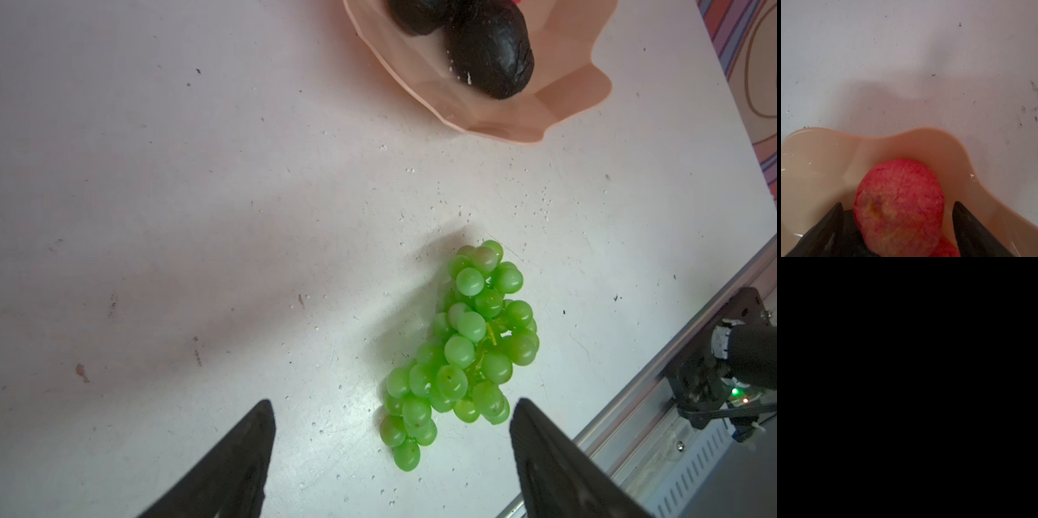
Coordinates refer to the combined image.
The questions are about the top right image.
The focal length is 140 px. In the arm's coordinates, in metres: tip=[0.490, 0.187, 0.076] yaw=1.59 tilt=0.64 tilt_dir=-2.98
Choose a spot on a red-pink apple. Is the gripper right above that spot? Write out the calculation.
Red-pink apple: pixel (898, 200)
Where the gripper would land: (894, 209)
Offset right in the picture ≈ 0.004 m
Offset up in the picture ≈ 0.011 m
Picture right, in the arm's axes = (cos(yaw), sin(yaw)) = (cos(1.59), sin(1.59)) = (-0.019, 1.000)
Picture up, in the arm's axes = (-sin(yaw), cos(yaw)) = (-1.000, -0.019)
Move = offset right × picture right + offset up × picture up = 0.004 × (-0.019, 1.000) + 0.011 × (-1.000, -0.019) = (-0.011, 0.004) m
New position = tip + move = (0.490, 0.187) + (-0.011, 0.004) = (0.479, 0.191) m
Length of the move = √((-0.011)² + 0.004²) = 0.012 m
Lined up (within 0.02 m)? 0.012 < 0.02, so yes
